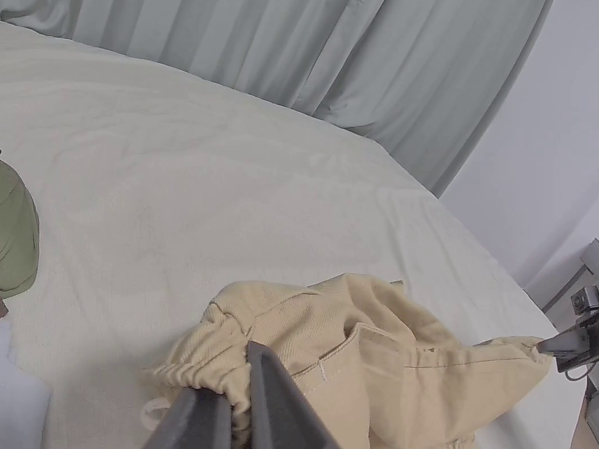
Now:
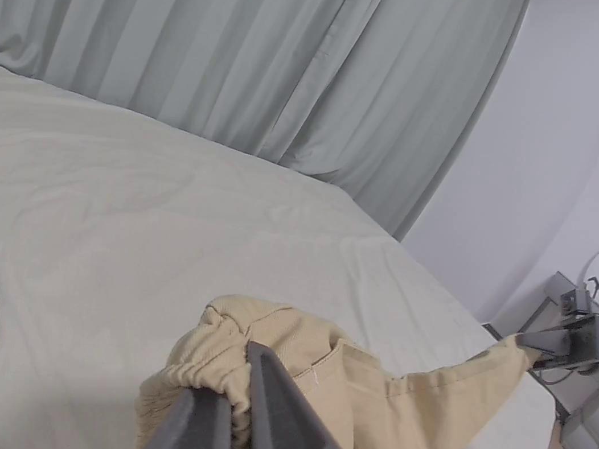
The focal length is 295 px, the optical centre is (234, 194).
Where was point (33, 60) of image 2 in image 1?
[61, 21]
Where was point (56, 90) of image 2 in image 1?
[86, 47]
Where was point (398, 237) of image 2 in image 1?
[437, 192]
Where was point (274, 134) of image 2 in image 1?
[308, 86]
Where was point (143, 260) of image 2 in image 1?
[183, 196]
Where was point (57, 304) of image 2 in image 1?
[99, 234]
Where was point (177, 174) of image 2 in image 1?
[213, 121]
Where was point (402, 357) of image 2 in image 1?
[444, 304]
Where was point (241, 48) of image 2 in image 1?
out of view
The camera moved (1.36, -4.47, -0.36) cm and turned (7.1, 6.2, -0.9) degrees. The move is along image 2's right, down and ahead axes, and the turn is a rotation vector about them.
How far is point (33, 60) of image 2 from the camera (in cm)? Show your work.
In image 1: (61, 21)
Lens distortion: too large to triangulate
Estimated depth ≈ 89.6 cm
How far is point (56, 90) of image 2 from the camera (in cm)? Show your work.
In image 1: (86, 47)
Lens distortion: too large to triangulate
Estimated depth ≈ 89.5 cm
